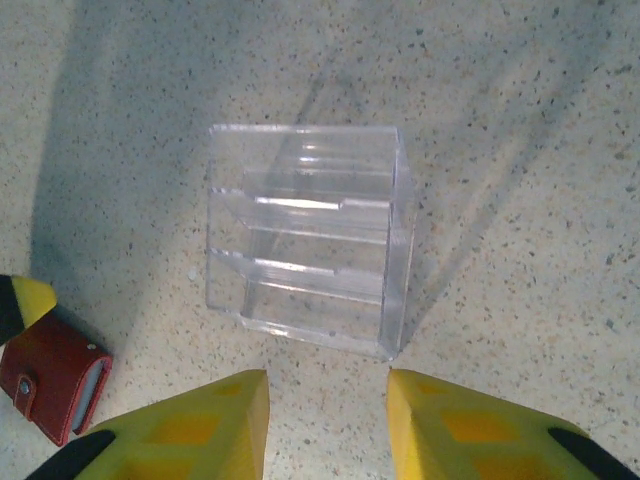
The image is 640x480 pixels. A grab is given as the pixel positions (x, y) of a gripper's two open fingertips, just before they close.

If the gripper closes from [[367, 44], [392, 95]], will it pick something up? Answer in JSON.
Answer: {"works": false, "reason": "misses"}

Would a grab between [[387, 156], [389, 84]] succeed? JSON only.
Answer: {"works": false, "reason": "blocked"}

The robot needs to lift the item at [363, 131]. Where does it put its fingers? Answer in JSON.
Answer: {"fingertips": [[308, 158], [316, 105]]}

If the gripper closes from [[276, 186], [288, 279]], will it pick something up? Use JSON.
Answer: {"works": false, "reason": "blocked"}

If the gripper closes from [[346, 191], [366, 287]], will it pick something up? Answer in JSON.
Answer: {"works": false, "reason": "misses"}

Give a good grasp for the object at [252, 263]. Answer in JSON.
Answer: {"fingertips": [[283, 236], [292, 296]]}

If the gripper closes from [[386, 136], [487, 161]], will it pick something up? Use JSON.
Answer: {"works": false, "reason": "off_balance"}

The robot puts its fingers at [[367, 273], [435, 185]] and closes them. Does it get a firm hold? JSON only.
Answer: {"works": false, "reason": "slips"}

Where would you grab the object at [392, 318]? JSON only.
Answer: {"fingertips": [[369, 251], [426, 278]]}

